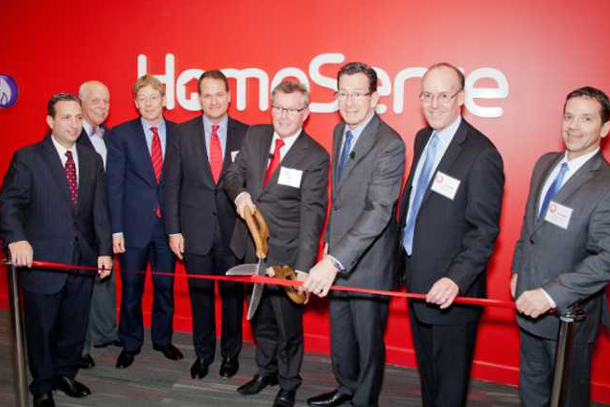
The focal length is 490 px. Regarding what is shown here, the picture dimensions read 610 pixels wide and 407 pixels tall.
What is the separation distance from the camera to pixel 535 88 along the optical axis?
3.36 metres

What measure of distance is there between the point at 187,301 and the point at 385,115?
237cm

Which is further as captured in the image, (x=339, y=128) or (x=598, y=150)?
(x=339, y=128)

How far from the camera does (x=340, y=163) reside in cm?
284

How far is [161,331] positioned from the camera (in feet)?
12.8

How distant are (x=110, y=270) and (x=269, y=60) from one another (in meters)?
1.97

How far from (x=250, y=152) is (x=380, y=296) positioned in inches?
46.4

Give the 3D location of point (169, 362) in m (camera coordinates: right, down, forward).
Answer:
(-1.04, 1.22, 3.81)

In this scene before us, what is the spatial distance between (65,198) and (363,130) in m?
1.84

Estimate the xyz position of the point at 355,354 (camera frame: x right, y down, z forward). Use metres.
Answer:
(0.31, 0.94, 3.08)

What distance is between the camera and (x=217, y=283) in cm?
393

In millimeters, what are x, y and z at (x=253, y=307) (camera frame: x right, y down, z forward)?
(-278, 564, 2686)

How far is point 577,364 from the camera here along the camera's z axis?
7.51ft

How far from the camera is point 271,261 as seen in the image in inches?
117

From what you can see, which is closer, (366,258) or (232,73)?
(366,258)

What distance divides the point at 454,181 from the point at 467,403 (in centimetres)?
181

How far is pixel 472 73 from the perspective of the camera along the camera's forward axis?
3.46 m

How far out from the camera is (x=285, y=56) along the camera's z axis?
387 centimetres

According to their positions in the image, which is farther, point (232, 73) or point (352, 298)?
point (232, 73)

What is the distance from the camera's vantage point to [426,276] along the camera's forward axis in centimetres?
254

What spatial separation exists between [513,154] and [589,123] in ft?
4.13

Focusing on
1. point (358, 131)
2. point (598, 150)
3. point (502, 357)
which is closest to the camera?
point (598, 150)

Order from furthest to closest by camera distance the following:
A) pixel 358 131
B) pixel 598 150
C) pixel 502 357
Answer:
pixel 502 357
pixel 358 131
pixel 598 150
